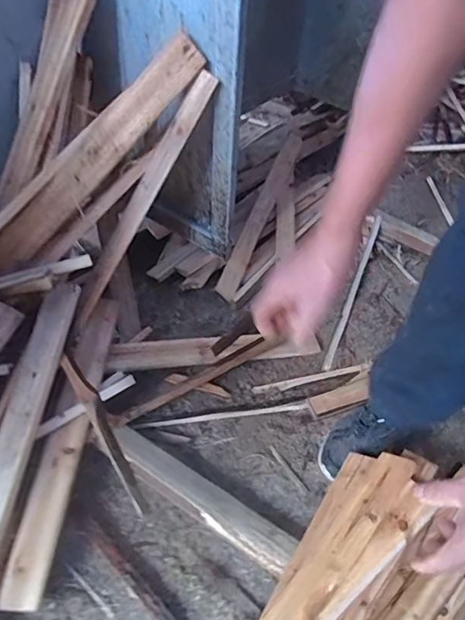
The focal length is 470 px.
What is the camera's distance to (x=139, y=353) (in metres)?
0.847

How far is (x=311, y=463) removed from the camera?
788mm

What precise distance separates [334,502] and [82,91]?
78.4cm

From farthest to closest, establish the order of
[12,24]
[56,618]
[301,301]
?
1. [12,24]
2. [56,618]
3. [301,301]

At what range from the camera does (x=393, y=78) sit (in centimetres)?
37.2

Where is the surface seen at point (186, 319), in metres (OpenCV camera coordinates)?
(-0.095, 0.028, 1.007)

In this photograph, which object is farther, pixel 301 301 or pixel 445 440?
pixel 445 440

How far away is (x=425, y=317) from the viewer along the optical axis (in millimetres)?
571

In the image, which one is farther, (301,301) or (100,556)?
(100,556)

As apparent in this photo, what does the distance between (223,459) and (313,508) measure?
172 mm

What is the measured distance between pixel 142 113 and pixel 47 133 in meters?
0.165

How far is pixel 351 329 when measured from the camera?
3.306 feet

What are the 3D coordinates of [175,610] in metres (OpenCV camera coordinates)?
(-0.081, 0.429, 0.625)

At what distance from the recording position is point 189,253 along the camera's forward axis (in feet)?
3.475

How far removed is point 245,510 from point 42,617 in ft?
1.009

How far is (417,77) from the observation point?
368mm

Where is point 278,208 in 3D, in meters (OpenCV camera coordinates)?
(0.114, -0.237, 1.150)

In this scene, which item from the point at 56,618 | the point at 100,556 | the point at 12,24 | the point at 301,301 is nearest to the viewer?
the point at 301,301

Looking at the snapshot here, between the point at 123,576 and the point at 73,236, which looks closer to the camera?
the point at 123,576

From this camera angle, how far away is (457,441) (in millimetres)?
834

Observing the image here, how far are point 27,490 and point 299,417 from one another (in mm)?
463

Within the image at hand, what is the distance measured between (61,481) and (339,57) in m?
1.308

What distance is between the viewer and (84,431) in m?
0.716
